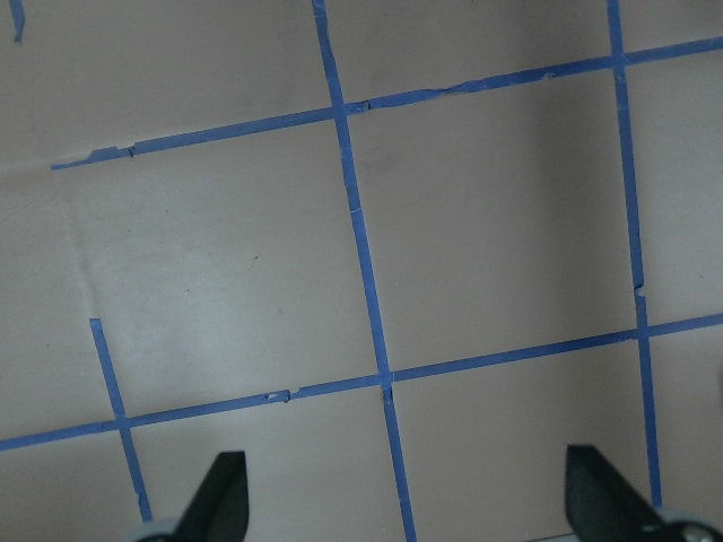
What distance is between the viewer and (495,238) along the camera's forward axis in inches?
18.31

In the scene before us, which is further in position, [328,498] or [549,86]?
[328,498]

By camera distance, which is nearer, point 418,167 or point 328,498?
point 418,167

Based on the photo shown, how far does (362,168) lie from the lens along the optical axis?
17.83 inches

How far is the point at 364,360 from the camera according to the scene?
1.581ft

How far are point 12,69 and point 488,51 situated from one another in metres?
0.40

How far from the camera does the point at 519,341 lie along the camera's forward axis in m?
0.48

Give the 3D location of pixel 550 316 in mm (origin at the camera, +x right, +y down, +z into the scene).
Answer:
(170, 42, 478)

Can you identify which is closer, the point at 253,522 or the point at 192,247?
the point at 192,247

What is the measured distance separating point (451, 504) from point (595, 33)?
17.46 inches

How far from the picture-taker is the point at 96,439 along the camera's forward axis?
491 mm

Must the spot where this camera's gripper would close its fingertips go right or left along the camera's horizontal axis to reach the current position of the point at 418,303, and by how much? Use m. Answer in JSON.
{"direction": "right", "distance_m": 0.038}

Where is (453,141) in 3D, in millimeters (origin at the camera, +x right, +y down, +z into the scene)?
(77, -111, 450)

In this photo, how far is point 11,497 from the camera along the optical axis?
0.50 m

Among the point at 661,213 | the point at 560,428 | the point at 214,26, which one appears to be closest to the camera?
the point at 214,26

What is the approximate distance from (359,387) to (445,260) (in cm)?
14.2

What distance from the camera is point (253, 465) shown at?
1.632 feet

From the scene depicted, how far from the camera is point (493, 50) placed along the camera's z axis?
0.44 metres

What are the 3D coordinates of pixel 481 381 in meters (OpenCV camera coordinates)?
(0.109, 0.102, 0.487)

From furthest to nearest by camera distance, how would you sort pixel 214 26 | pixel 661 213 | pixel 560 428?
pixel 560 428 > pixel 661 213 > pixel 214 26

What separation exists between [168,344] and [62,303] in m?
0.10

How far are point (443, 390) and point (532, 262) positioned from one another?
0.467 ft

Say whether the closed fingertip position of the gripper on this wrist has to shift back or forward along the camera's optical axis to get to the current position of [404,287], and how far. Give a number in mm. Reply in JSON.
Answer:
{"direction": "forward", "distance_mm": 311}

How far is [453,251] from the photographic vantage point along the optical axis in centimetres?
46.6

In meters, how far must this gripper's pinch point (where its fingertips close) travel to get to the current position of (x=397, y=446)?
0.35

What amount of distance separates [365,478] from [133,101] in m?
0.40

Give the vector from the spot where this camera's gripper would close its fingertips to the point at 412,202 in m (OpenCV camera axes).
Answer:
(0.031, -0.117, 0.298)
